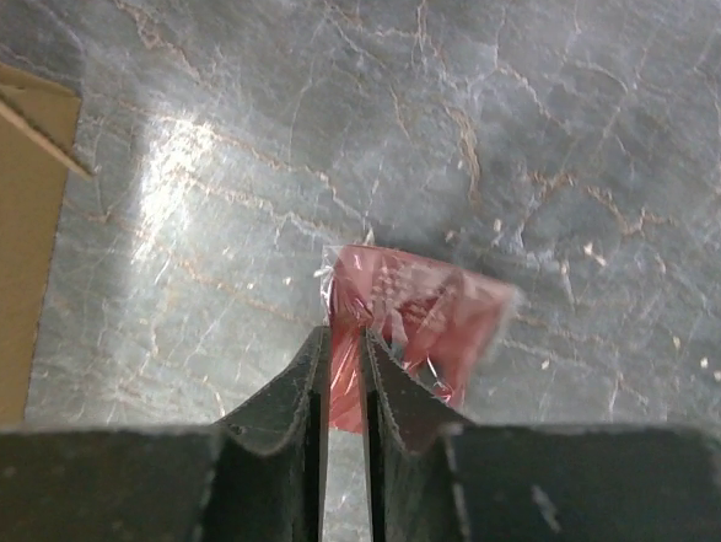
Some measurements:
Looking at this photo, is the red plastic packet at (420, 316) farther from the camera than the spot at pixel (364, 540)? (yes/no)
no
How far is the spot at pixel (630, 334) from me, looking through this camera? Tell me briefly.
6.5in from the camera.
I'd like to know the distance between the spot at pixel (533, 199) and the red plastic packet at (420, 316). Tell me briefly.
The distance is about 2.1in.
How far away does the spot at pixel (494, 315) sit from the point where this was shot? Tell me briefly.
Looks like 6.4in.
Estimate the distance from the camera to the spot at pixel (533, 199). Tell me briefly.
The depth is 6.1in.
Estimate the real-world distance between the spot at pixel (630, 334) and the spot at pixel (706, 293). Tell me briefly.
approx 1.1in
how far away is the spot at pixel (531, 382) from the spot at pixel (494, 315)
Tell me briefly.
They're about 1.2in apart.
